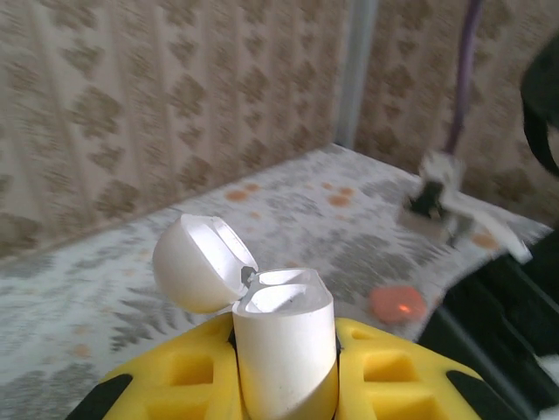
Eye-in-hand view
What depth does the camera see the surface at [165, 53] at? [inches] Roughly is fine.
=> 19 in
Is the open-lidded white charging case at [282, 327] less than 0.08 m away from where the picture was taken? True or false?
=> true
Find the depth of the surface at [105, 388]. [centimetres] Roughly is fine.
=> 6 cm
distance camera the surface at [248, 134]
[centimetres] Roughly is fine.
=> 67 cm
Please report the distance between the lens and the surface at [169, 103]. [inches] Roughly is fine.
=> 21 in
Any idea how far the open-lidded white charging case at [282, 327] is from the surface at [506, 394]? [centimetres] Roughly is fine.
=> 14 cm
